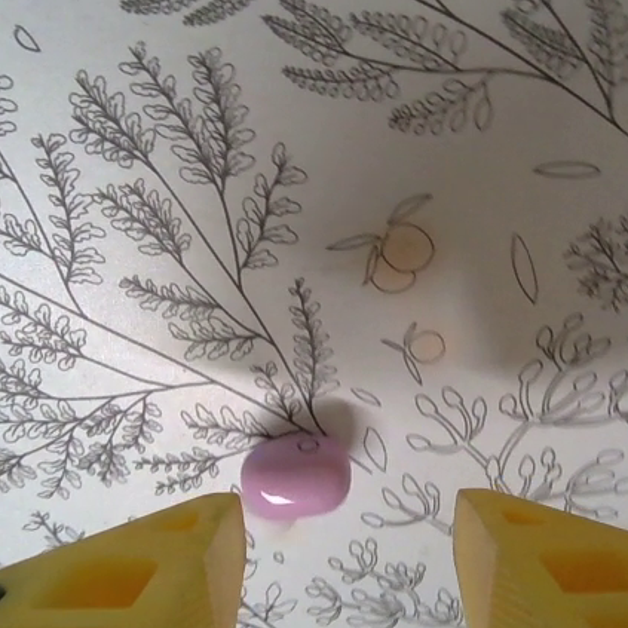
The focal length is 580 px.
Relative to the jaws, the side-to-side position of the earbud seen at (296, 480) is one centimetre to the left.
